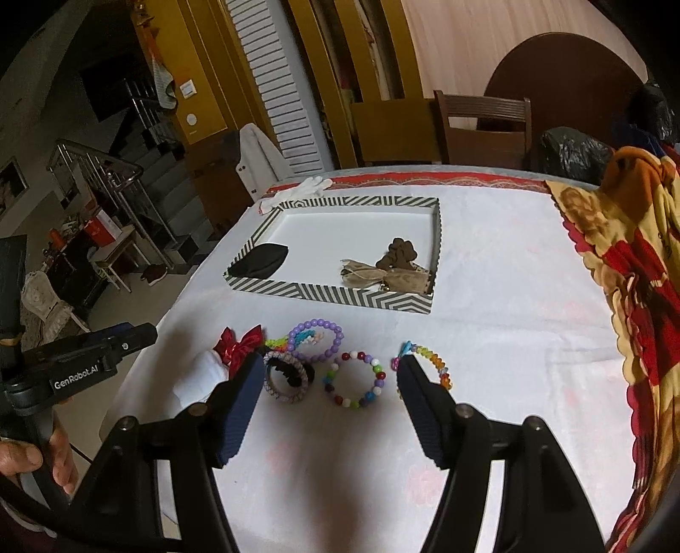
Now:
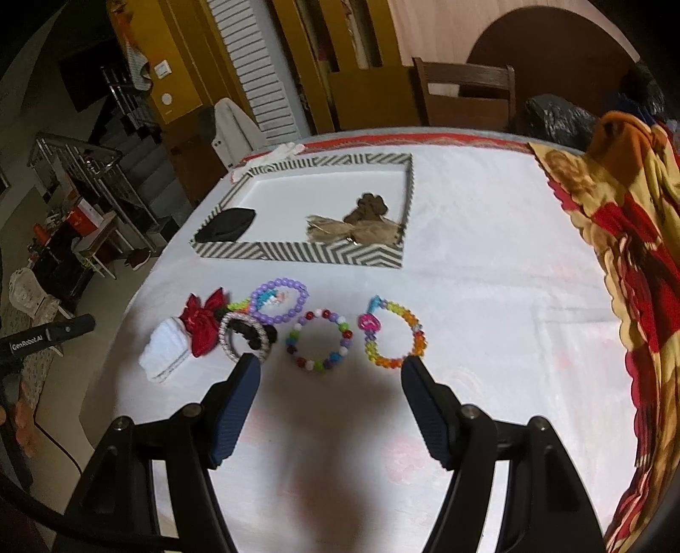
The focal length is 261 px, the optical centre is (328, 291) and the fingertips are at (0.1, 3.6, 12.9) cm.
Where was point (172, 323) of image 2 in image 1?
[209, 355]
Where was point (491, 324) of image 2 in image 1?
[509, 366]
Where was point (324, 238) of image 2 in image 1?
[358, 281]
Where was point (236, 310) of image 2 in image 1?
[274, 347]
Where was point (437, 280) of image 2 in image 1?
[462, 326]
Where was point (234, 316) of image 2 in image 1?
[276, 355]
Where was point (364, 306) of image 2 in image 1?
[396, 350]
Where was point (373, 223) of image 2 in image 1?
[405, 271]
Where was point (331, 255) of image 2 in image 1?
[366, 300]
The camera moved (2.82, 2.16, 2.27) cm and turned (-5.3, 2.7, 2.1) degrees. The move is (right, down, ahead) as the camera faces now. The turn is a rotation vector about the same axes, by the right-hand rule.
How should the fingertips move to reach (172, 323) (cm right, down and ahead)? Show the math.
In image 1: (209, 355)
Lens distortion: too large to triangulate
Depth ≈ 27.5 cm
Right of the camera ≈ -19.0 cm
Down from the camera ≈ 4.0 cm
Offset = (right, down, depth) - fingertips = (-19.0, 4.0, 27.5) - (0.1, 3.6, 12.9) = (-19.1, 0.4, 14.6) cm
Is that point where the fingertips would close? no
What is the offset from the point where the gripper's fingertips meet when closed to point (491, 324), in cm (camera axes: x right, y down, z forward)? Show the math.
In image 1: (509, 366)
Lens distortion: too large to triangulate
Depth ≈ 22.3 cm
Right of the camera ≈ 16.4 cm
Down from the camera ≈ 3.3 cm
Offset = (right, down, depth) - fingertips = (16.4, 3.3, 22.3) - (0.1, 3.6, 12.9) = (16.3, -0.3, 9.4) cm
Is that point where the fingertips would close? no
